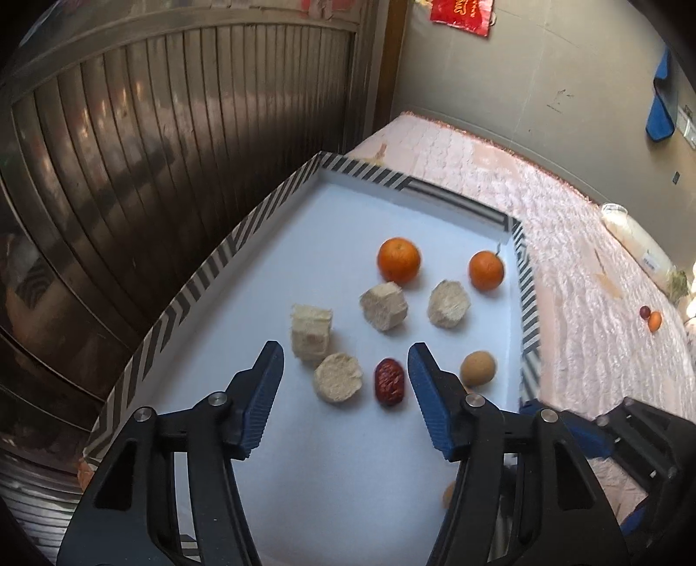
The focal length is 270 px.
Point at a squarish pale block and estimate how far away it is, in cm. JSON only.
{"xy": [311, 331], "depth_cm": 14.2}
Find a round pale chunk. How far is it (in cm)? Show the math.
Location: (338, 378)
Edges: (314, 389), (360, 366)
Apparent span = sqrt((360 - 314)^2 + (389 - 366)^2) = 51 px
Actual span ≈ 2.8 cm
Depth = focal length * actual span / apparent span = 270 * 2.8 / 51 = 14.8 cm
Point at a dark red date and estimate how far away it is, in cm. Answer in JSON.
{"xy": [389, 382], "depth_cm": 14.2}
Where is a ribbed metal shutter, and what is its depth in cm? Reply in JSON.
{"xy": [152, 152], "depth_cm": 18.3}
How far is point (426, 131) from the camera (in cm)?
45.7
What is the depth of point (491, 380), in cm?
15.9
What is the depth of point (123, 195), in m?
0.172
